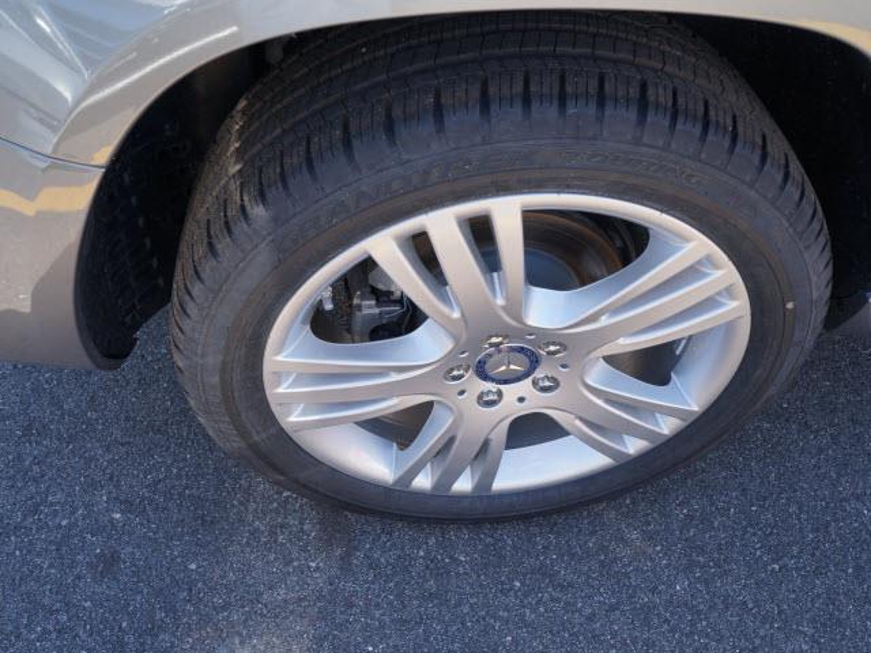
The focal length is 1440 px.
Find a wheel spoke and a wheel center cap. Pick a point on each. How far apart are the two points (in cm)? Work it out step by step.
Wheel spoke: at (365, 353), depth ≈ 157.1 cm
Wheel center cap: at (506, 363), depth ≈ 156.2 cm
Gap across the image ≈ 15.4 cm
Depth gap = 157.1 - 156.2 = 0.9 cm
Straight-line distance = √(gap across the image² + depth gap²) = √(15.4² + 0.9²) = 15.4 cm
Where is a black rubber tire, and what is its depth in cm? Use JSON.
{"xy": [460, 148], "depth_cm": 137.4}
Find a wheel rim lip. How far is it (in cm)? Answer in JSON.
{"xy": [516, 463], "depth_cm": 175.6}
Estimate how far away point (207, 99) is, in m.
1.562
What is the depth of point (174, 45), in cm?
129.5
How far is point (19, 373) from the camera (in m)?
1.940
